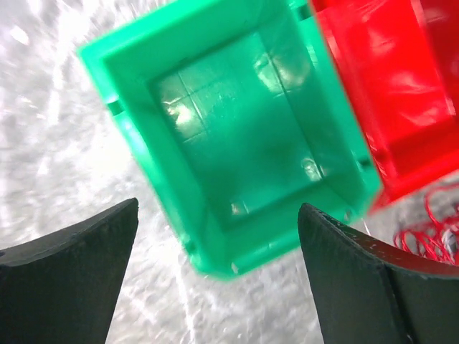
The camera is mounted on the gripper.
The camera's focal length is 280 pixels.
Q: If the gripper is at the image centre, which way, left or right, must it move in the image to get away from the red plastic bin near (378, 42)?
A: left
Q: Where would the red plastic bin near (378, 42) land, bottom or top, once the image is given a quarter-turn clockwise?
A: bottom
